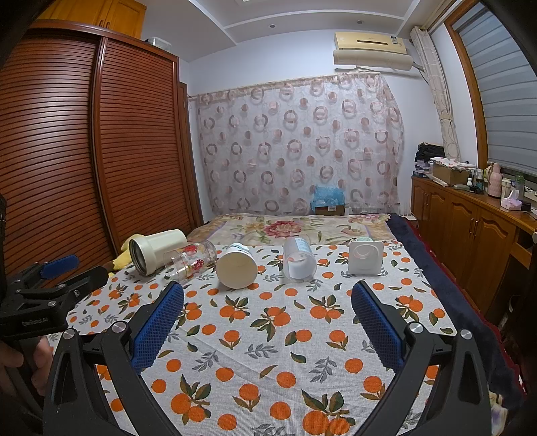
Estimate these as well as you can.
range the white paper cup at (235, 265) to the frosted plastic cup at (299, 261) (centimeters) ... 10.9
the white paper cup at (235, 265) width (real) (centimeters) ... 7.2
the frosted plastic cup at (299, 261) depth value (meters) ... 0.350
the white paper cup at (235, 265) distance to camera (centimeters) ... 34.3
